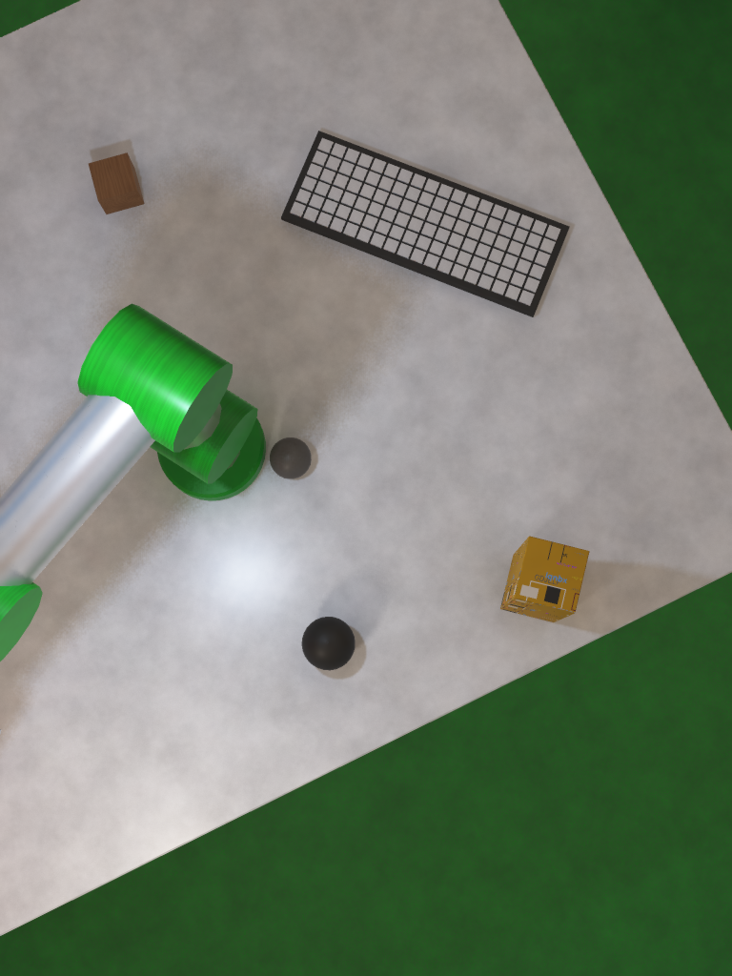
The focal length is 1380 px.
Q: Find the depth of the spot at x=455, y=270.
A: 5.9 feet
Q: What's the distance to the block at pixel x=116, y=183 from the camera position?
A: 5.9 feet
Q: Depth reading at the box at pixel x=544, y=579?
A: 5.1 feet
